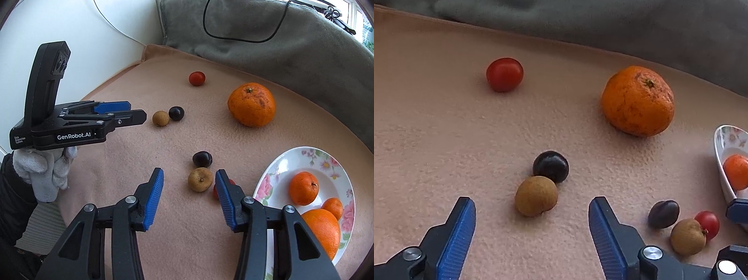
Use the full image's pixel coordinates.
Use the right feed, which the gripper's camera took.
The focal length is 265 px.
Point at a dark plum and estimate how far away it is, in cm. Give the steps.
Pixel: (550, 166)
Edges: (534, 160), (568, 172)
Span in pixels = √((568 - 534)² + (172 - 160)²) = 36 px
Actual span ≈ 2.5 cm
Depth = focal length · actual span / span in pixels = 265 · 2.5 / 36 = 18.4 cm
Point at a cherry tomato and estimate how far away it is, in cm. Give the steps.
Pixel: (504, 74)
Edges: (486, 75), (523, 75)
Span in pixels = 523 - 486 = 37 px
Actual span ≈ 3.4 cm
Depth = focal length · actual span / span in pixels = 265 · 3.4 / 37 = 24.4 cm
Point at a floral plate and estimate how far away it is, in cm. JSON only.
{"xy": [724, 142], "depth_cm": 25.2}
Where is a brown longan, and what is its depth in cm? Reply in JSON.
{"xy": [536, 196], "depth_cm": 15.6}
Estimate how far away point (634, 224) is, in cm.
17.5
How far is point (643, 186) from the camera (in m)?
0.203
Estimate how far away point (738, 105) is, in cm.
38.1
